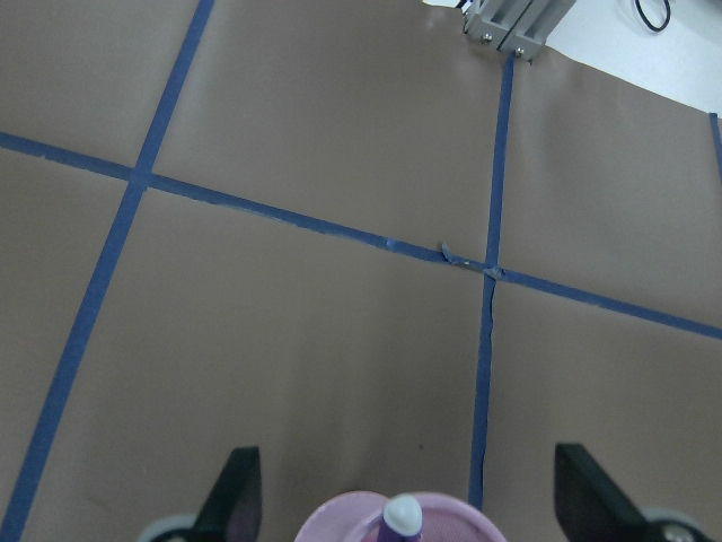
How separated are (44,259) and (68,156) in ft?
0.222

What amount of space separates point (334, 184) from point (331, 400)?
148 mm

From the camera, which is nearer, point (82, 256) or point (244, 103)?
point (82, 256)

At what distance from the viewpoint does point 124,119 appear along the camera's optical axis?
0.338 m

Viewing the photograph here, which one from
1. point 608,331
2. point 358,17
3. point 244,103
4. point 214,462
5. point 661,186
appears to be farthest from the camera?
point 661,186

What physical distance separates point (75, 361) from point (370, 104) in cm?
26.7

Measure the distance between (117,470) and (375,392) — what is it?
0.148 m

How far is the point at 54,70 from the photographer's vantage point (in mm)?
335

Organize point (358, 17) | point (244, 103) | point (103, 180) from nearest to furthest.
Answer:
1. point (103, 180)
2. point (244, 103)
3. point (358, 17)

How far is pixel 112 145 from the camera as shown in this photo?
12.97 inches

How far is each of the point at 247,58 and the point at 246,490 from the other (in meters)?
0.333

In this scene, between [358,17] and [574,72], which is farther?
[574,72]

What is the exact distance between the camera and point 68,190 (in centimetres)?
31.2

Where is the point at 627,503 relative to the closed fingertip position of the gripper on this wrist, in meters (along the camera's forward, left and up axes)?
(-0.046, -0.045, 0.007)

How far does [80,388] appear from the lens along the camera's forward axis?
27.8 centimetres

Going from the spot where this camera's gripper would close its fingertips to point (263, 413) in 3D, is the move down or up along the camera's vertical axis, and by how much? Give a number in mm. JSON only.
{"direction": "down", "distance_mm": 23}

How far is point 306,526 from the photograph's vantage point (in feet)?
0.921

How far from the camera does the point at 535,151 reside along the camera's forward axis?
434 mm

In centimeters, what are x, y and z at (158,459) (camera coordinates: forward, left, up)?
(27.8, 10.9, -9.9)

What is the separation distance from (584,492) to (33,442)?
26.2cm

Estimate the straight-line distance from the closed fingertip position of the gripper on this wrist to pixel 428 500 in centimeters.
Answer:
6.8

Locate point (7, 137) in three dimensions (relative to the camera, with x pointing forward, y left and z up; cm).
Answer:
(31.2, 21.4, 8.1)

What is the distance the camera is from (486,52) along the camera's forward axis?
0.455 meters

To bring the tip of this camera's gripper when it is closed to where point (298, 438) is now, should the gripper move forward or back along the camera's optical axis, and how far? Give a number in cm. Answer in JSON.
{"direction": "forward", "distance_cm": 14.2}

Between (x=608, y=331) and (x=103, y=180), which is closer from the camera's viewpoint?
(x=103, y=180)

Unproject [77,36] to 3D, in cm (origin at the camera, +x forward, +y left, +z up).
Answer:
(34.8, 19.2, 15.8)

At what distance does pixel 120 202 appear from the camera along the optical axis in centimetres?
31.9
